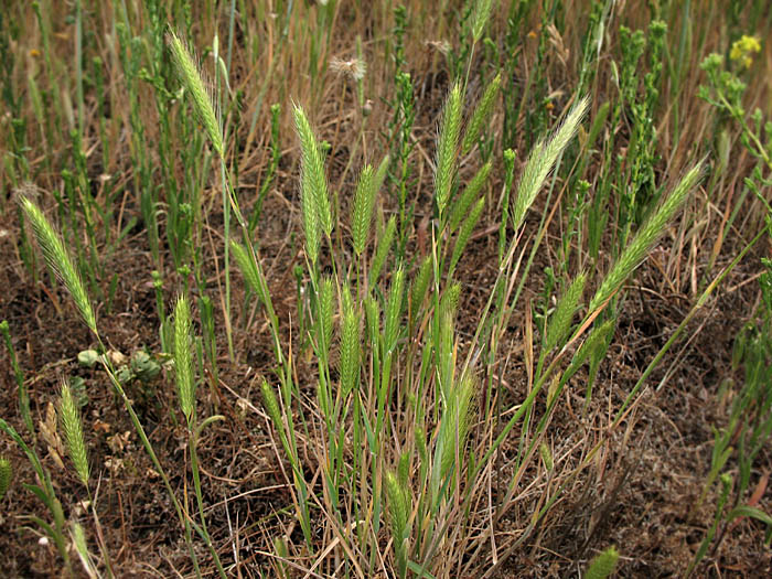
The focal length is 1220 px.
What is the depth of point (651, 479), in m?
0.620
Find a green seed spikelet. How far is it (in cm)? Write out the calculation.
Pixel: (645, 237)
Edges: (590, 310), (701, 163)
Apparent size = sqrt((701 - 590)^2 + (310 - 163)^2) = 184 px
Real size: about 7.5 cm
Depth = focal length * real size / apparent size = 1220 * 7.5 / 184 = 49.7 cm
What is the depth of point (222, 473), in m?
0.613
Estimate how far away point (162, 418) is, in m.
0.626
